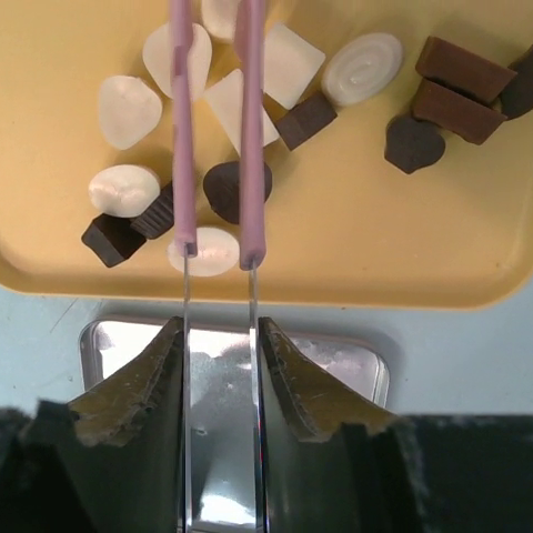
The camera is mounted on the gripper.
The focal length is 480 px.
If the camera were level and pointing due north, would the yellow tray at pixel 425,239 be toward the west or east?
East
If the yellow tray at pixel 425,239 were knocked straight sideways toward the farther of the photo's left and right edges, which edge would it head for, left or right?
Left
